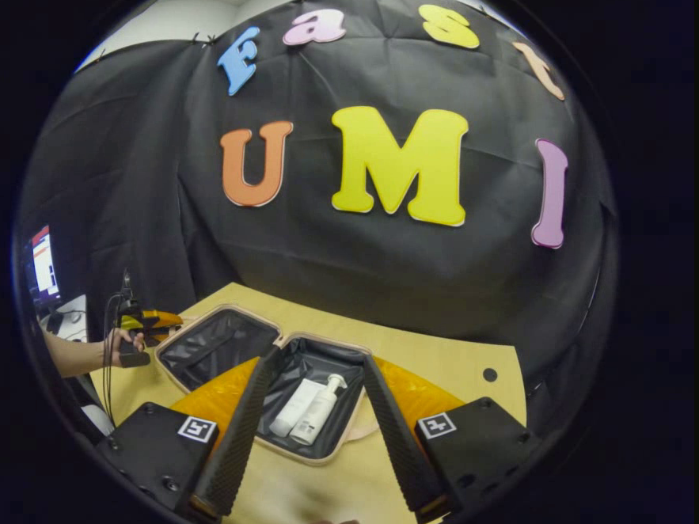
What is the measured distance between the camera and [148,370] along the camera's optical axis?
1.418 ft

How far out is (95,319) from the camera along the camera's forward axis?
2.185 ft

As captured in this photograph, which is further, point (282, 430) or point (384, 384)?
point (282, 430)

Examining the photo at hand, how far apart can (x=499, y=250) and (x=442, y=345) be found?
334 mm

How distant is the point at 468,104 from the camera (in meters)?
0.501

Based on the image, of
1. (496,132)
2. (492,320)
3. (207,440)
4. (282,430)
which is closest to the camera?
(207,440)

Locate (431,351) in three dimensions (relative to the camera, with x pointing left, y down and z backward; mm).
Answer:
(-231, 268, -649)

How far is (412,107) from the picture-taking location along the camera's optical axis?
56.1 centimetres

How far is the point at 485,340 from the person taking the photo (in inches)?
28.20

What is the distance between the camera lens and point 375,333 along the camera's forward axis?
2.370 feet

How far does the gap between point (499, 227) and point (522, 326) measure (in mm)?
361

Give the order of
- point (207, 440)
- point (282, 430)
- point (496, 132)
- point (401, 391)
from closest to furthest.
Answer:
point (207, 440) < point (401, 391) < point (282, 430) < point (496, 132)

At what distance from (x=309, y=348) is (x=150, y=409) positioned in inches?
21.63

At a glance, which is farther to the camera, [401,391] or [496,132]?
[496,132]

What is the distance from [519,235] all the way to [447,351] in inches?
15.88

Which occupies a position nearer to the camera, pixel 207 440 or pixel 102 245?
pixel 207 440

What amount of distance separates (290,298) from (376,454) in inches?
24.77

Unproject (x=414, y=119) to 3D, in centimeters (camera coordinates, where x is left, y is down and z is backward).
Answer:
(-18.5, -42.2, -57.5)

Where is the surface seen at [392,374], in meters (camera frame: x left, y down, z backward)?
(-0.024, 0.065, -0.123)

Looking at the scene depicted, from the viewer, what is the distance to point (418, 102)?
0.548 metres

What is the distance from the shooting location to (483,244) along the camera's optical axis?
2.057 ft

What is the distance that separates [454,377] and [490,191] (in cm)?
52.8

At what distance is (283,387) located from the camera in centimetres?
47.1
